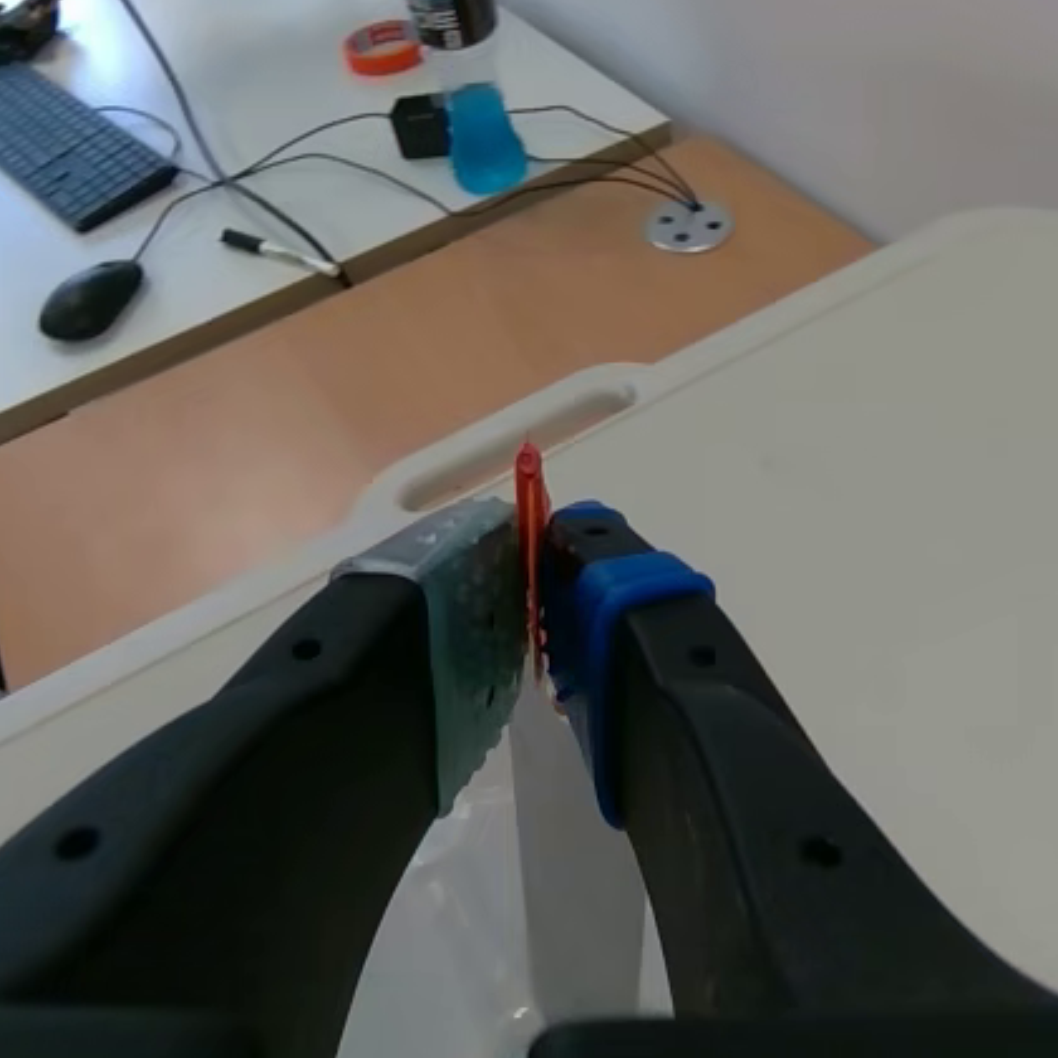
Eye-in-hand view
**Question:** Rotate the picture 90 degrees anticlockwise: which edge, bottom or top, is the mouse now closer to?
**Answer:** bottom

**Question:** If you cut the picture in two and binned the half with the mouse, which half, right or left, did you bin?
**Answer:** left

**Question:** If air were blown at the keyboard at (86, 170) from the outside inward toward the photo's middle, which way would the keyboard at (86, 170) be pushed, right or left?
**Answer:** right

